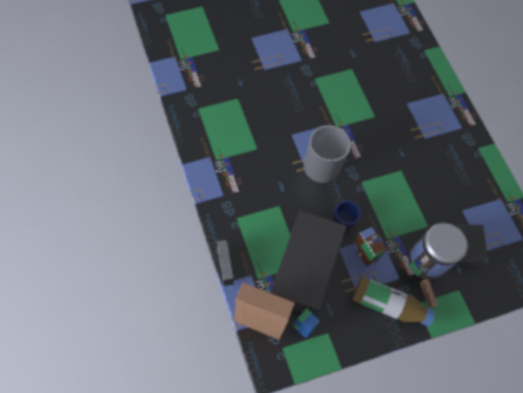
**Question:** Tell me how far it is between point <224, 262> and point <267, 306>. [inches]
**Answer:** 6.9

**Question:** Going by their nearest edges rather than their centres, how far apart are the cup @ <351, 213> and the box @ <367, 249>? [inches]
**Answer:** 1.2

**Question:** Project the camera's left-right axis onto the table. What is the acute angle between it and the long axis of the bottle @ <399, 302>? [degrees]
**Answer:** 22

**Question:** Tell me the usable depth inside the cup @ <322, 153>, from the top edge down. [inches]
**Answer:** 3.3

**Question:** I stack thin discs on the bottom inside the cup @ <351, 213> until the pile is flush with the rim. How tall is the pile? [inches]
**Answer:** 1.3

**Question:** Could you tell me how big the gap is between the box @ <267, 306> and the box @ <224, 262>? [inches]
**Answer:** 1.7

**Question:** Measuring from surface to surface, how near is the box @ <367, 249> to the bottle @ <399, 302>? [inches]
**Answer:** 1.2

